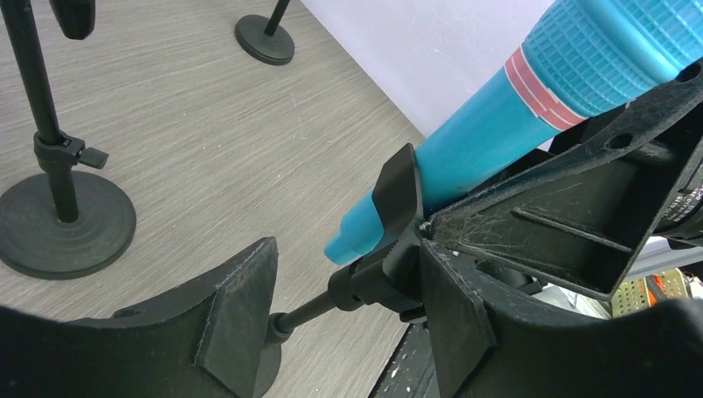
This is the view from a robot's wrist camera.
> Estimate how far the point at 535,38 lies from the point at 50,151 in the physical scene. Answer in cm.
About 30.2 centimeters
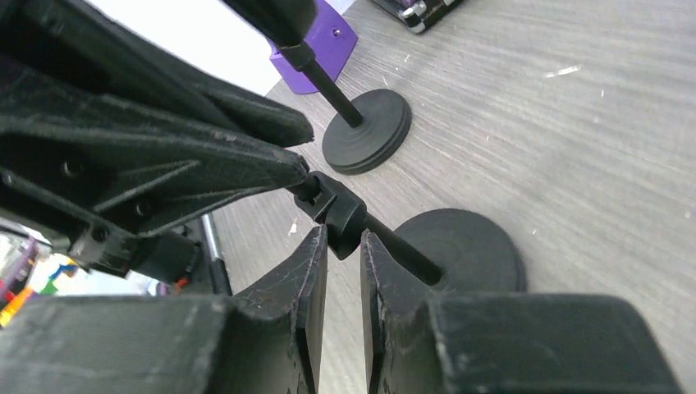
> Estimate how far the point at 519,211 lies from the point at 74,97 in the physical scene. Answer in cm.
About 25.3 centimeters
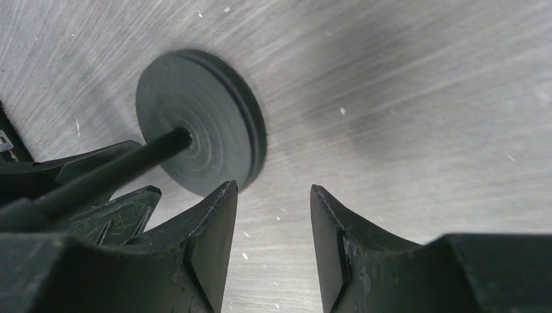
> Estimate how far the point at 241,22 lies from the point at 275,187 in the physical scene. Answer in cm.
About 11.2 centimeters
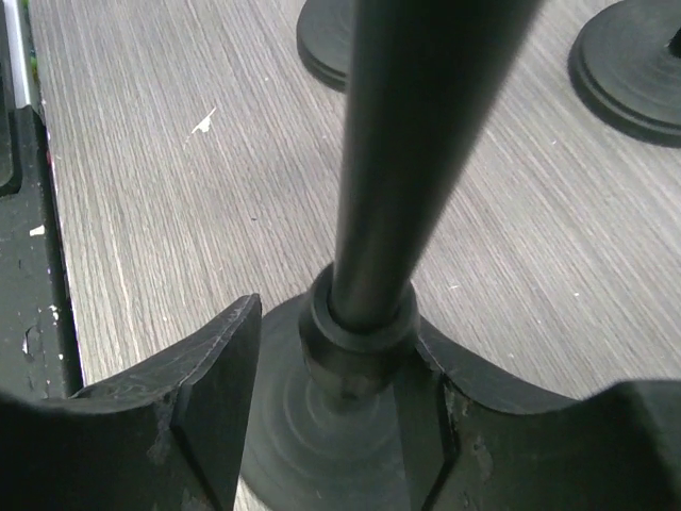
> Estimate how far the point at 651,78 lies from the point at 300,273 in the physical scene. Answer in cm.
About 23.5 centimeters
